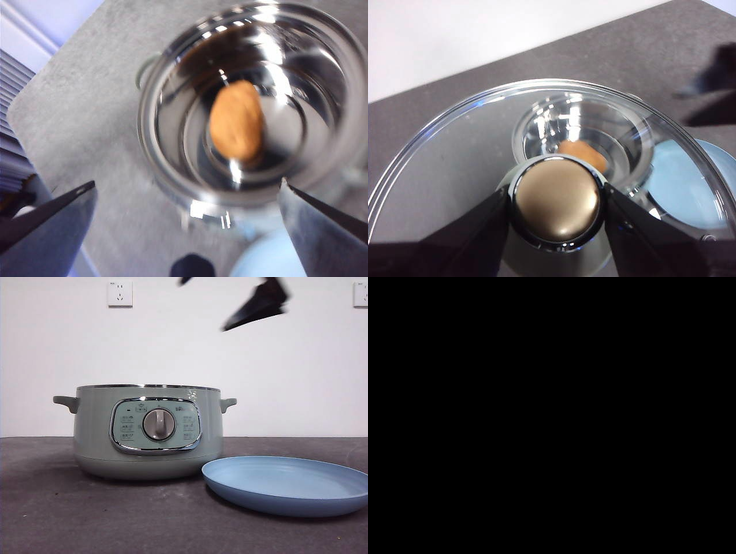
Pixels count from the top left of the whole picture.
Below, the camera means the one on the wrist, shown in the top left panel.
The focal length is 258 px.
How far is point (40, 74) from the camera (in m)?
0.663
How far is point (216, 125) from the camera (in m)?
0.296
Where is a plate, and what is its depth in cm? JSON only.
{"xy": [270, 260], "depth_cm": 30.5}
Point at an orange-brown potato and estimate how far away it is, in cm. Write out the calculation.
Location: (236, 121)
Opposite edges: (234, 158), (238, 80)
Size in pixels = √((238 - 234)² + (158 - 80)²) = 78 px
True size ≈ 9.2 cm
Distance from the camera = focal length · true size / size in pixels = 258 · 9.2 / 78 = 30.4 cm
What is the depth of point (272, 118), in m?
0.363
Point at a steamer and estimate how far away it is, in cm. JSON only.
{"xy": [155, 144], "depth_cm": 29.3}
